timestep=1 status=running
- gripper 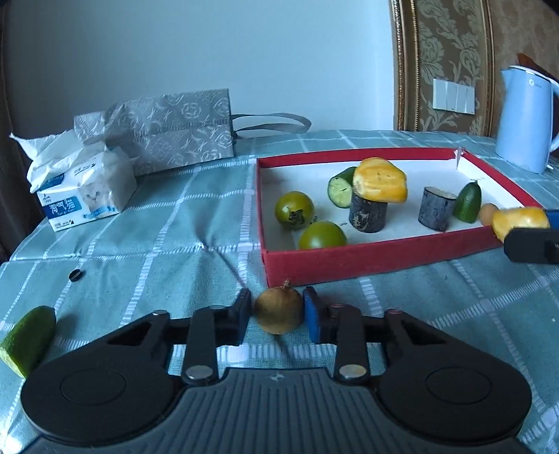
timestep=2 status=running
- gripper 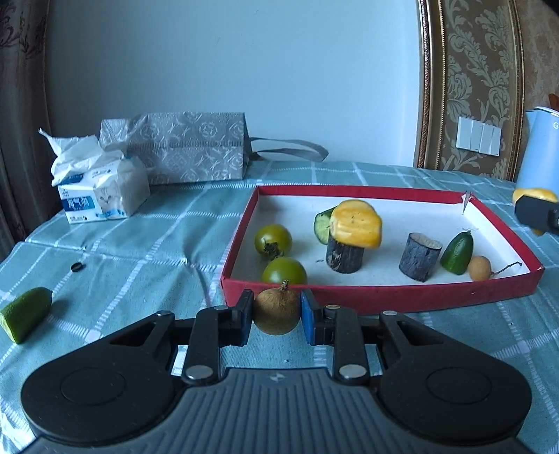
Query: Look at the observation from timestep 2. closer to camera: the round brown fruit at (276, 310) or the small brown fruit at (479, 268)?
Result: The round brown fruit.
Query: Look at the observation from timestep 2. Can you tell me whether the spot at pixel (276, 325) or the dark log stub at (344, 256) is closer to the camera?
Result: The spot at pixel (276, 325).
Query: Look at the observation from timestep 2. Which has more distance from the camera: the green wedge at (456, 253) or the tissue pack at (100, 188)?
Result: The tissue pack.
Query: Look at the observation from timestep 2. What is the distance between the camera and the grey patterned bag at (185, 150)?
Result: 423 mm.
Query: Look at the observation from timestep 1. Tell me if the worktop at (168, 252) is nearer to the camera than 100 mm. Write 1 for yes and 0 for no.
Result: 0
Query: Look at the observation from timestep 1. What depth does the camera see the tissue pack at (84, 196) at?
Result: 269 mm.
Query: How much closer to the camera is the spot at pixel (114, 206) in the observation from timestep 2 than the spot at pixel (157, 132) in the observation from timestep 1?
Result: 52 mm.
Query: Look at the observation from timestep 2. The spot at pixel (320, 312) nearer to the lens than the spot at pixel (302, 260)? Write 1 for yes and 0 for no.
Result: 1
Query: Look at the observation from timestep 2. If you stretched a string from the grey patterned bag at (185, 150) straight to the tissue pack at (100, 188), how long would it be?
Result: 168 mm.
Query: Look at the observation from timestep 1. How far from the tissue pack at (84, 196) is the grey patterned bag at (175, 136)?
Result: 179 mm.
